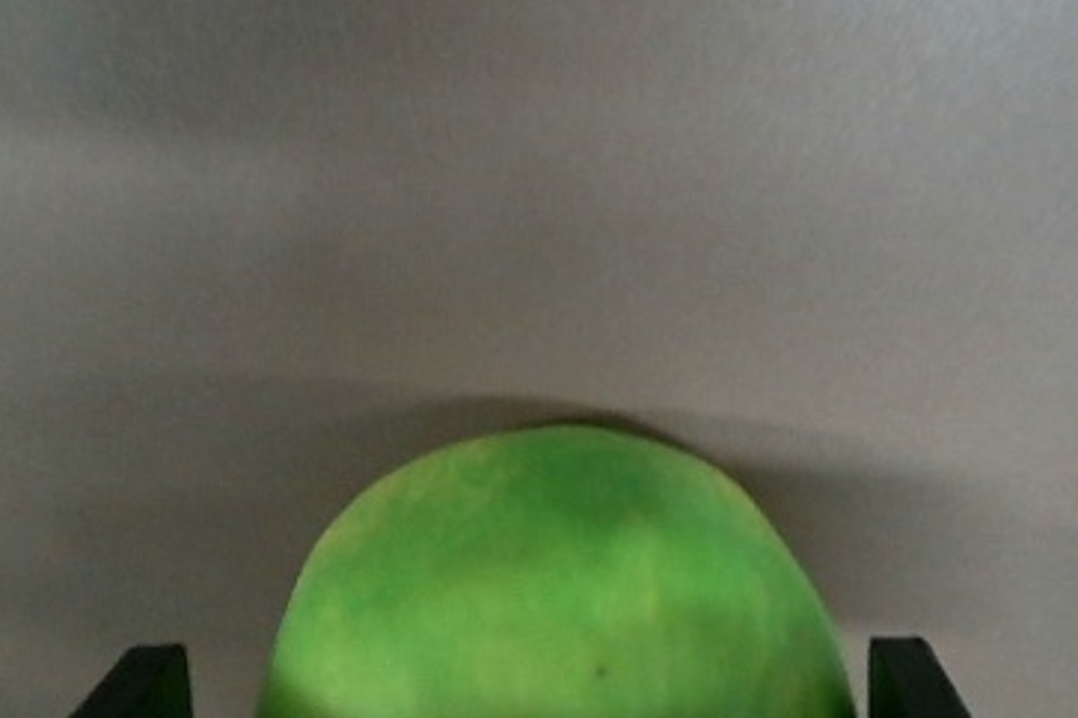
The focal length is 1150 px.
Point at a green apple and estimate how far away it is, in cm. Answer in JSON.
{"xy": [556, 716], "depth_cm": 12.4}
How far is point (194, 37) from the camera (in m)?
0.161
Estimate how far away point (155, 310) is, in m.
0.172
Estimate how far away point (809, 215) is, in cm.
16.8
